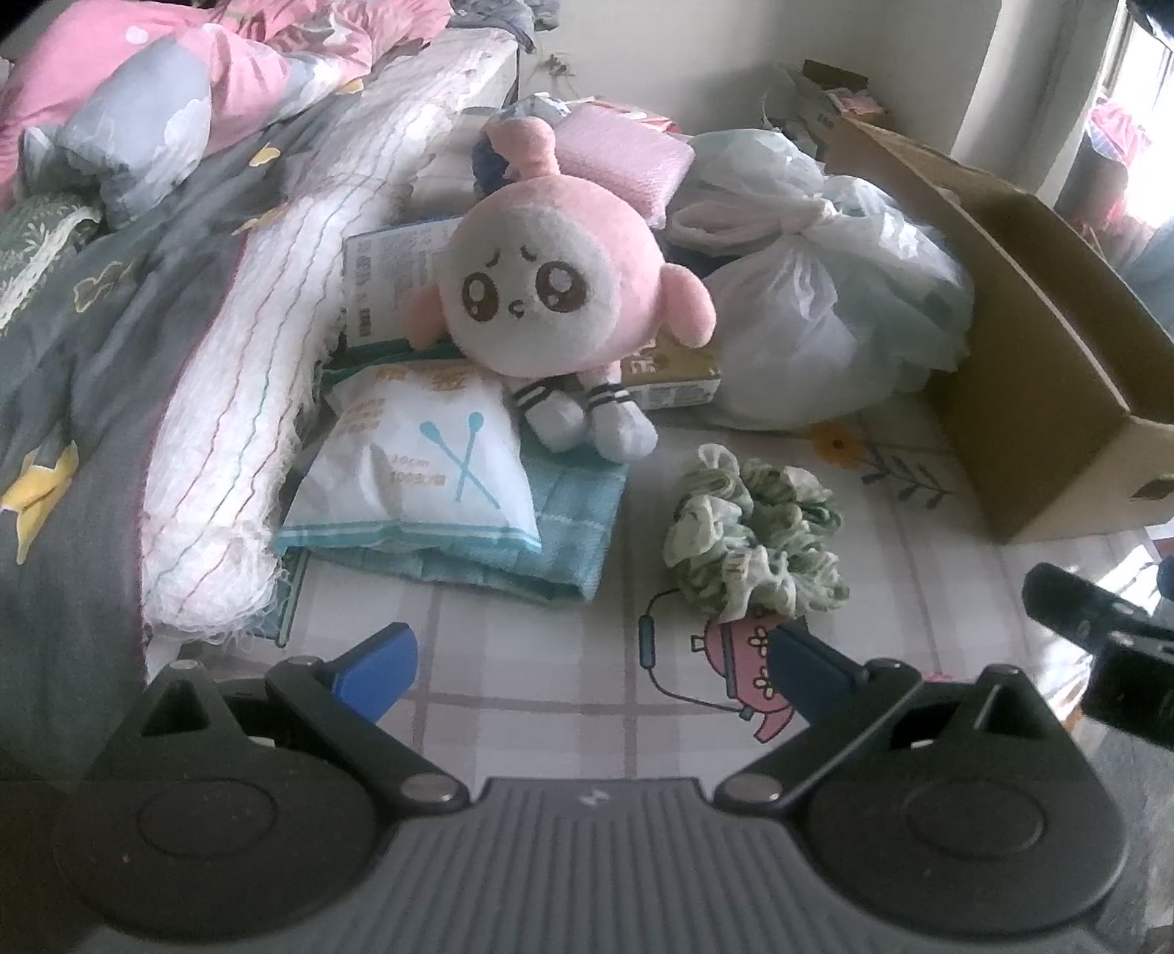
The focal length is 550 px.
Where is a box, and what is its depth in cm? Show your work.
Position in the image: (666, 376)
Opposite edges: (622, 374), (716, 365)
Size in pixels = √((716 - 622)² + (374 - 365)²) = 94 px
Physical size ≈ 4.8 cm
Distance = focal length · physical size / size in pixels = 550 · 4.8 / 94 = 28.1 cm
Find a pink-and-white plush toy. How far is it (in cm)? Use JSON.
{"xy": [556, 282], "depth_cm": 20.0}
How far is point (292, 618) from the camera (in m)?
0.207
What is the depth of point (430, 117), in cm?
42.9
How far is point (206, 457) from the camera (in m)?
0.177
